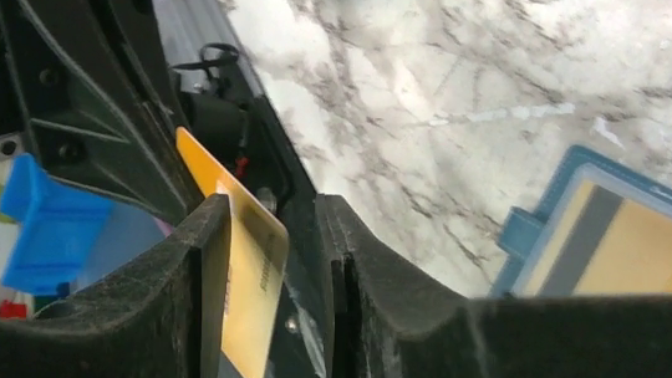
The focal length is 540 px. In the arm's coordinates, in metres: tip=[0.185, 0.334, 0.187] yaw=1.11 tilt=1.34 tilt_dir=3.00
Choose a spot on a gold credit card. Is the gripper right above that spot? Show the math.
Gold credit card: at (256, 244)
Spot straight below the gripper: (563, 238)
Error right in the picture ≈ -0.008 m
Error up in the picture ≈ -0.011 m
Picture right, in the arm's axes = (cos(yaw), sin(yaw)) = (cos(1.11), sin(1.11)) = (0.445, 0.896)
Picture up, in the arm's axes = (-sin(yaw), cos(yaw)) = (-0.896, 0.445)
Move = error right × picture right + error up × picture up = -0.008 × (0.445, 0.896) + (-0.011) × (-0.896, 0.445) = (0.006, -0.012) m
Target = tip + move = (0.185, 0.334) + (0.006, -0.012) = (0.191, 0.322) m
Length of the move = √(0.006² + (-0.012)²) = 0.013 m
Lined up (within 0.02 m)? 0.013 < 0.02, so yes
